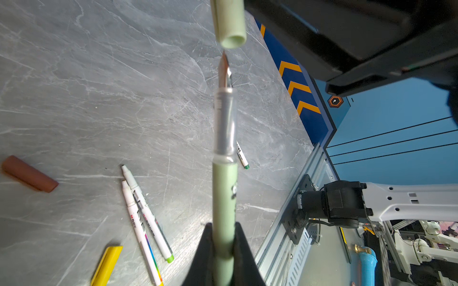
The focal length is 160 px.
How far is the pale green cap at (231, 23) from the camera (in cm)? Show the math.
Physical size ≈ 1.5 cm
Endpoints: (214, 25), (245, 22)
Size in the image = √((245 - 214)² + (25 - 22)²) = 31 px
Distance = focal length × physical size / size in the image = 160 × 1.5 / 31 = 7.7 cm
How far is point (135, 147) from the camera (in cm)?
22.0
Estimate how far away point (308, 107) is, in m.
0.631
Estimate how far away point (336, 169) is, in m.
0.655
